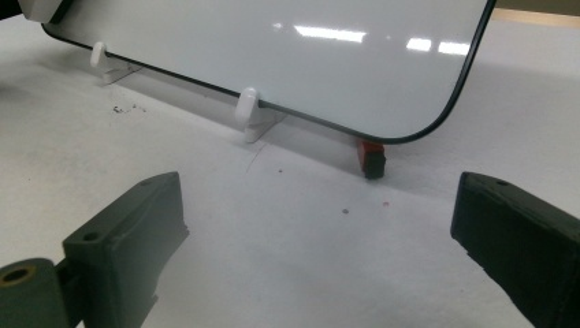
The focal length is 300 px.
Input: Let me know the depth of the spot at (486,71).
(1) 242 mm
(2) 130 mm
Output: 1
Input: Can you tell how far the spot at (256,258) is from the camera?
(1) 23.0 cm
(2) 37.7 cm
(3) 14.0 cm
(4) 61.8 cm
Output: 3
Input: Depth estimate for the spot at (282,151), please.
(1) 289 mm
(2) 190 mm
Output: 2
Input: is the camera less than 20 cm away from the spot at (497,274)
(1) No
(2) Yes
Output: 2
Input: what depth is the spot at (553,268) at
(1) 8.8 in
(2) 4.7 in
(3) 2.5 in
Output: 3
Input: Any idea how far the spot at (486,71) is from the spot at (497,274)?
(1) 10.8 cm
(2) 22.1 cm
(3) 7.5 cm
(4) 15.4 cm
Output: 2
